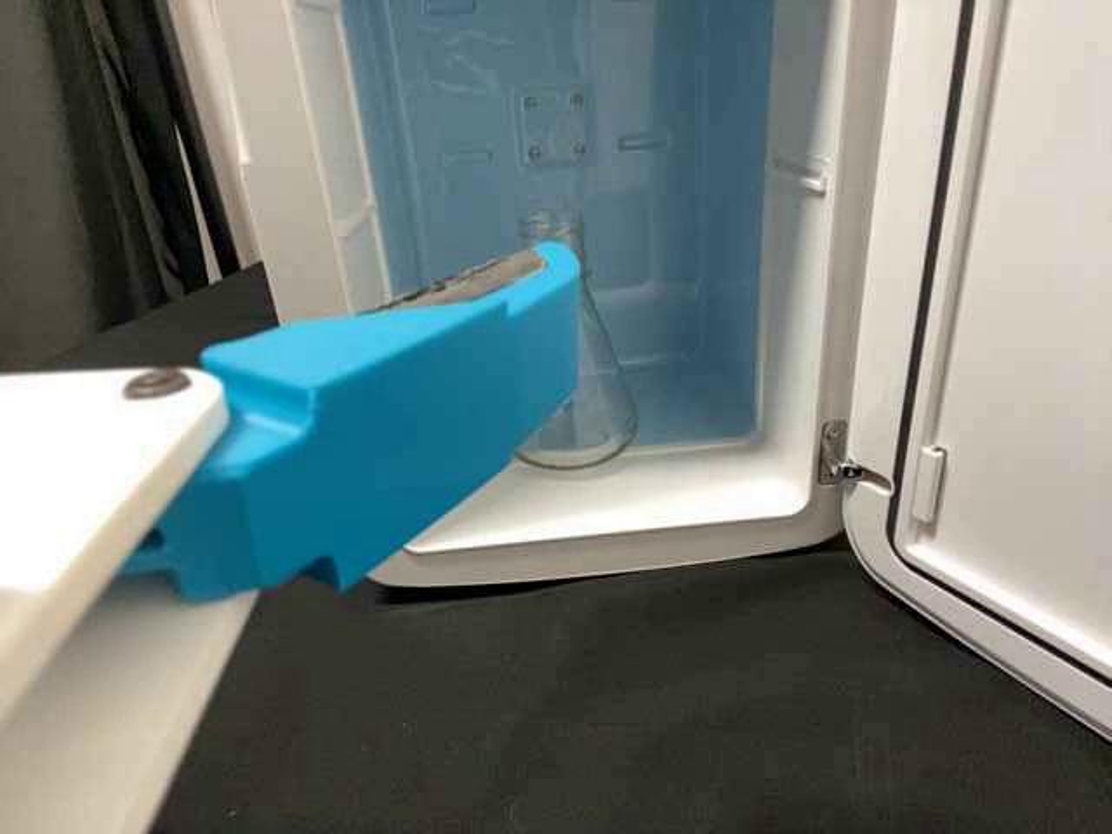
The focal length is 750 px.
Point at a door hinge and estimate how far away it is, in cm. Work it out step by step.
Location: (836, 468)
Edge pixels: (841, 421), (841, 482)
Size in the image = 482 − 421 = 61 px
Physical size ≈ 2.9 cm
Depth = focal length × physical size ÷ size in the image = 750 × 2.9 ÷ 61 = 35.7 cm
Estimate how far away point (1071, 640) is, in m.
0.286
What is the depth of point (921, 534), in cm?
33.6
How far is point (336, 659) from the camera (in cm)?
36.2
